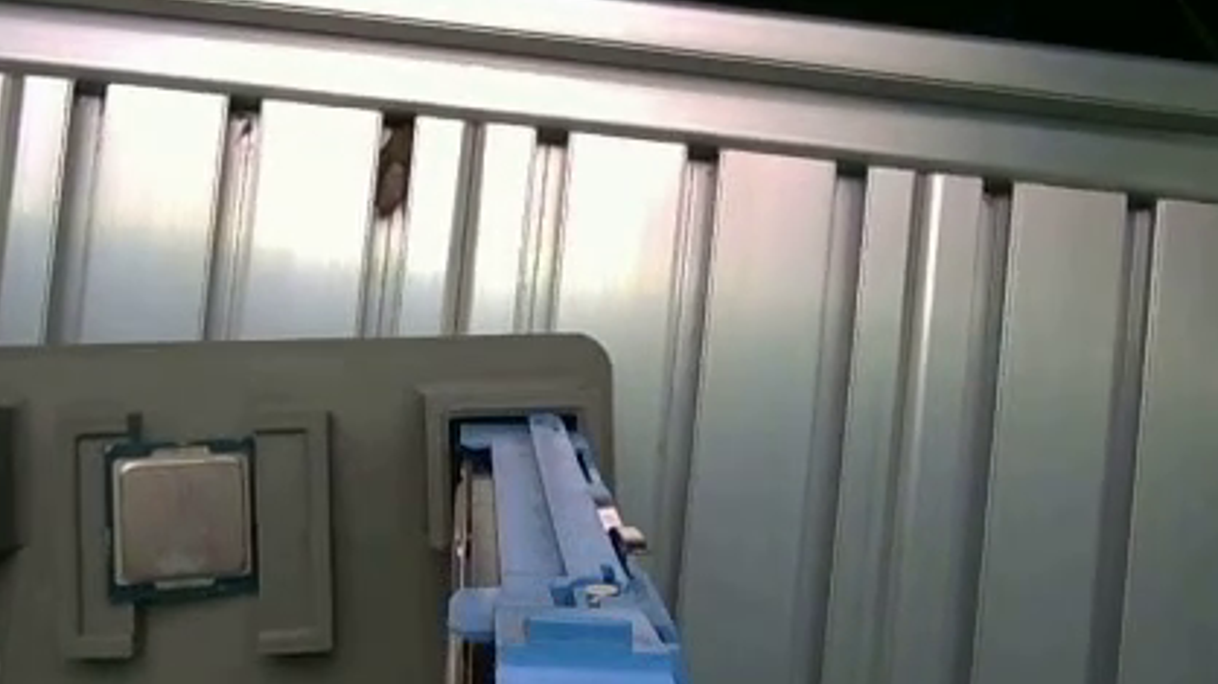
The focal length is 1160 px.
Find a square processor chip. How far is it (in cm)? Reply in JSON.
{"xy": [182, 516], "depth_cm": 27.8}
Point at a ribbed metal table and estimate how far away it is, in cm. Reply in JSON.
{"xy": [1009, 516], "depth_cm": 30.5}
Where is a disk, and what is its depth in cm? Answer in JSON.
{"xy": [578, 647], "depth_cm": 11.8}
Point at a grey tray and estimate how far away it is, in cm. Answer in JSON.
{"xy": [339, 406], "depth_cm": 28.6}
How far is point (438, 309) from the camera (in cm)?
29.9
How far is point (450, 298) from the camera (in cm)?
30.0
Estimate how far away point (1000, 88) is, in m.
0.305
